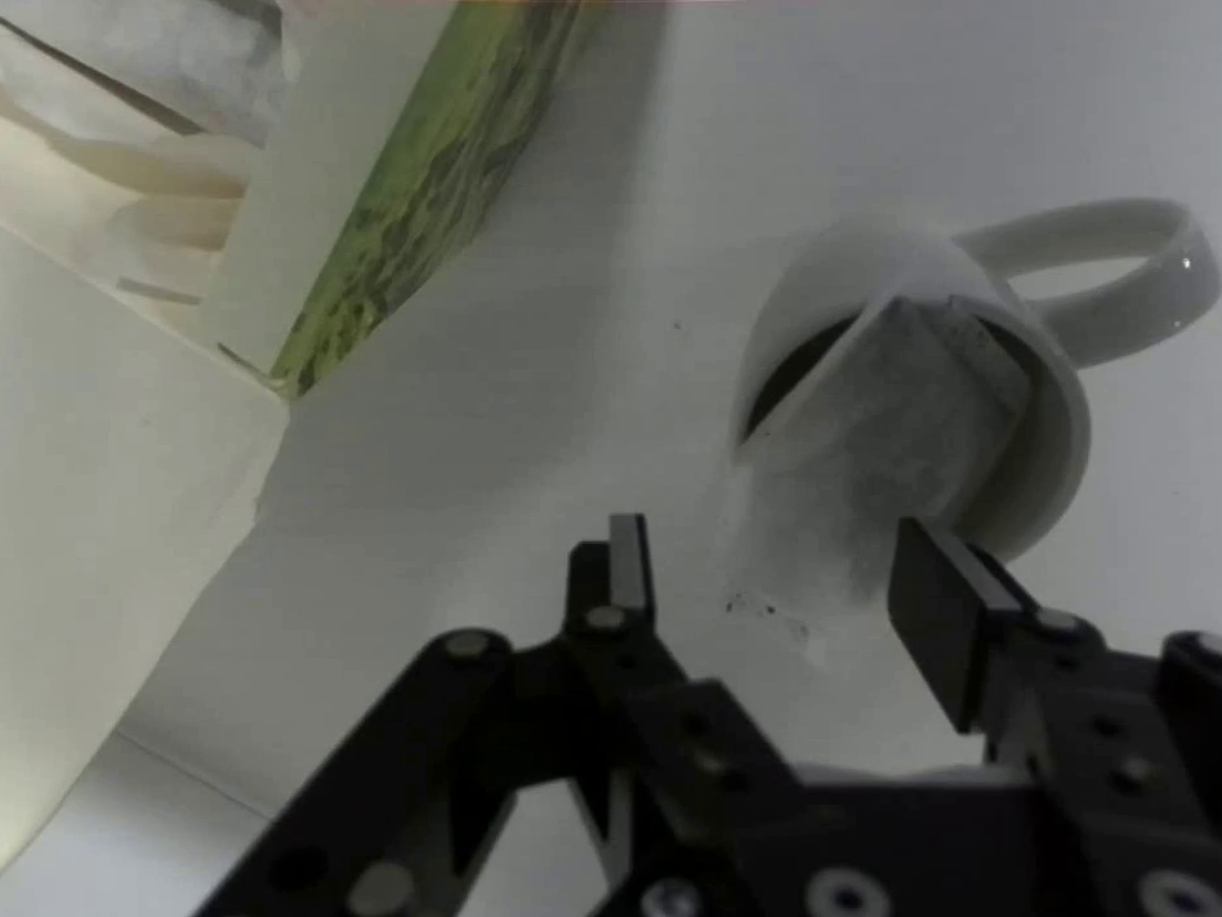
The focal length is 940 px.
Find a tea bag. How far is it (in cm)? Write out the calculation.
Location: (878, 443)
Endpoints: (765, 623), (962, 304)
Apparent size = sqrt((962 - 765)**2 + (623 - 304)**2) = 375 px
Real size ~ 7.9 cm
Distance = focal length * real size / apparent size = 940 * 7.9 / 375 = 19.8 cm
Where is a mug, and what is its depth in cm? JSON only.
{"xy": [803, 330], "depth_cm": 19.2}
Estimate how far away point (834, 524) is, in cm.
19.8
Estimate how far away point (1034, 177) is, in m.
0.26
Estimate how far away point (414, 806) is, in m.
0.09
